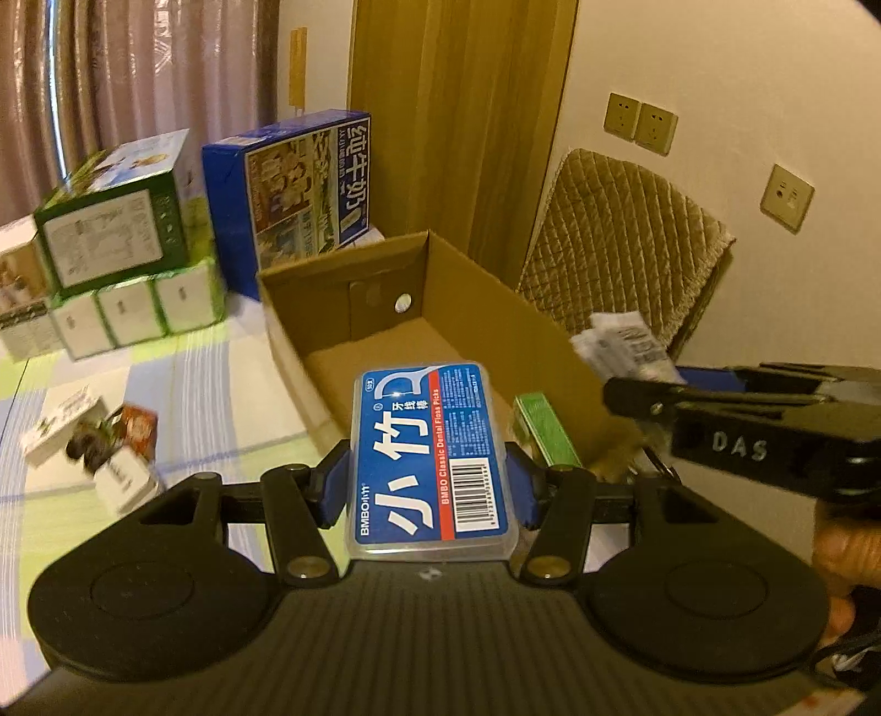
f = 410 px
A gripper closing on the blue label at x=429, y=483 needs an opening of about 4.6cm.
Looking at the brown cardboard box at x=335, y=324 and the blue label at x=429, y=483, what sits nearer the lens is the blue label.
